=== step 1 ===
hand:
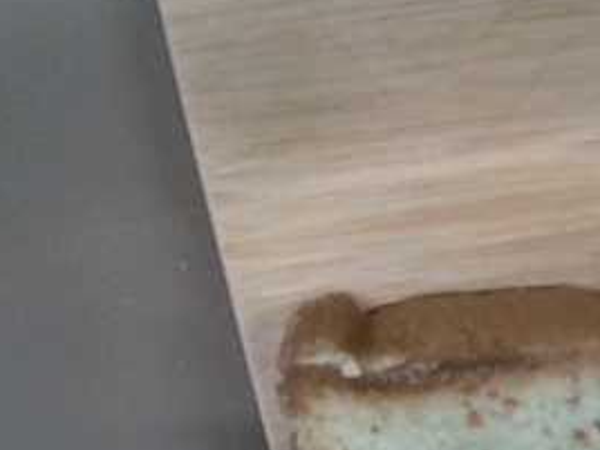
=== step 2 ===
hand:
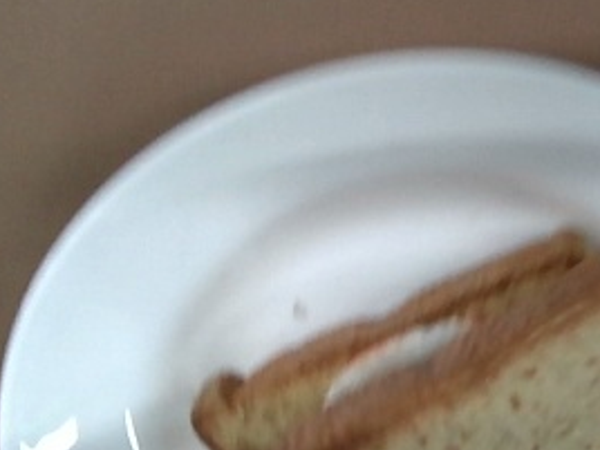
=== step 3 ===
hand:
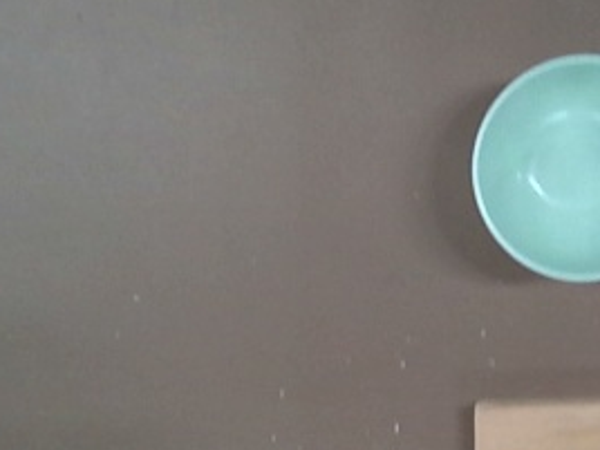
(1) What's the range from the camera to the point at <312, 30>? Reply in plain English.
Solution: 52.5 cm.
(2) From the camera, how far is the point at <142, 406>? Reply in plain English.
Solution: I'd estimate 56.4 cm.
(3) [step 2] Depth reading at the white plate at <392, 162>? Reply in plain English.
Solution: Close to 21.3 cm.
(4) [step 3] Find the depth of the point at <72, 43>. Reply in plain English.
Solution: It's 55.5 cm away.
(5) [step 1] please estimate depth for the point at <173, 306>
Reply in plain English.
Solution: Close to 16.4 cm.
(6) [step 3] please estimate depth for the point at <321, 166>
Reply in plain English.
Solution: Looks like 53.0 cm.
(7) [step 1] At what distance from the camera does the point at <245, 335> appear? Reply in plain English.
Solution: Looks like 15.2 cm.
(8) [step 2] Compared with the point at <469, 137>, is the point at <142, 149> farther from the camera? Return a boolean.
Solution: true
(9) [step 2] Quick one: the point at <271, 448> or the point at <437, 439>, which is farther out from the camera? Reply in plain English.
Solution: Farther: the point at <271, 448>
